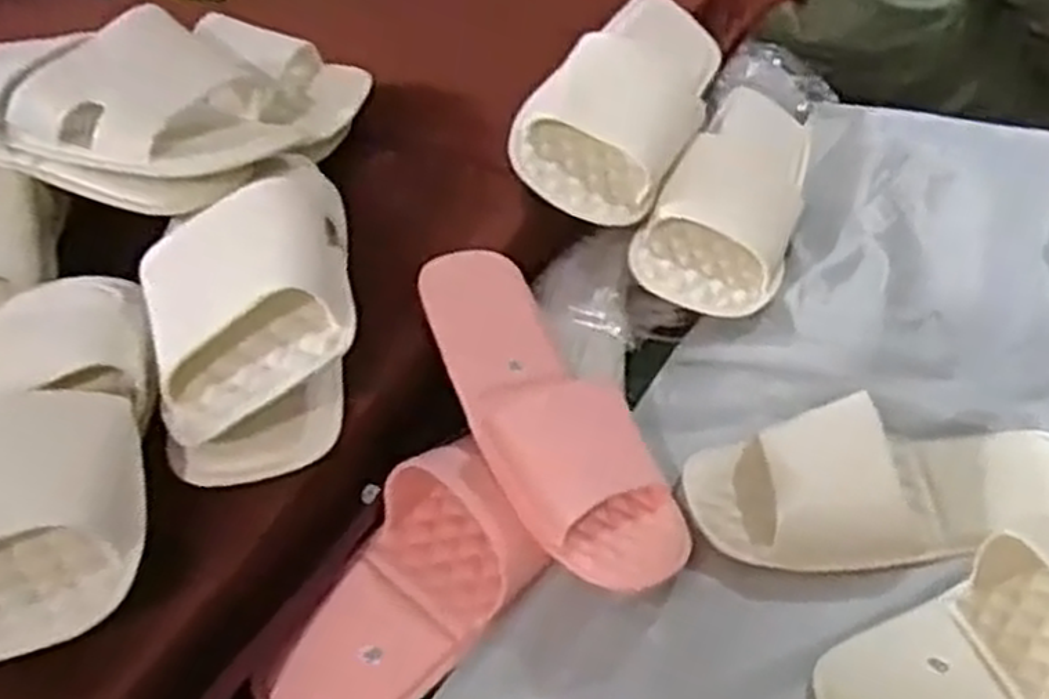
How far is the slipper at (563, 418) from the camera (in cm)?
60.5
